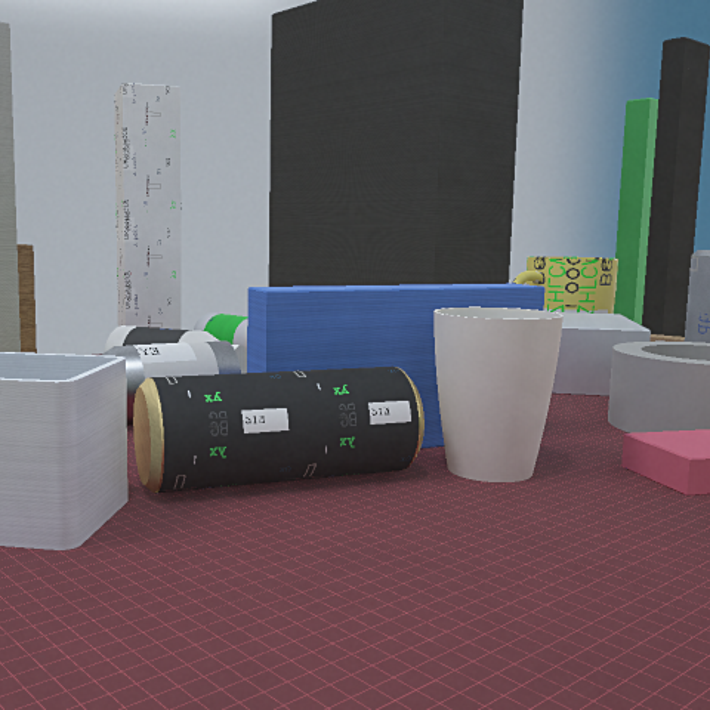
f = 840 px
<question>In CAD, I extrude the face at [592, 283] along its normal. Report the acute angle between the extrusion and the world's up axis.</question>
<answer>89°</answer>
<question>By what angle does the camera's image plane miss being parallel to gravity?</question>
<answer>8°</answer>
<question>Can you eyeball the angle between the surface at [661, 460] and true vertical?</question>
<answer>0°</answer>
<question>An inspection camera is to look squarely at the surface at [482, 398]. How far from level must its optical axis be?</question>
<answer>7°</answer>
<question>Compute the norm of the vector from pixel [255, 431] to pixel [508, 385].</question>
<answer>5 in</answer>
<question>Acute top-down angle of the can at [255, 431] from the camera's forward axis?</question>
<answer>65°</answer>
